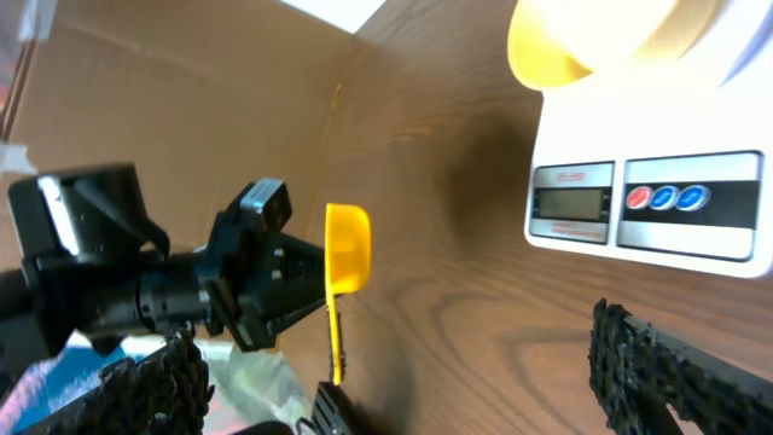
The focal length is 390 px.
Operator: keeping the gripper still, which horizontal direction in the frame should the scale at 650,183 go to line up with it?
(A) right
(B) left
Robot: B
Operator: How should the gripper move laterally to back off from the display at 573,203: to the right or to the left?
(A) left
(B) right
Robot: A
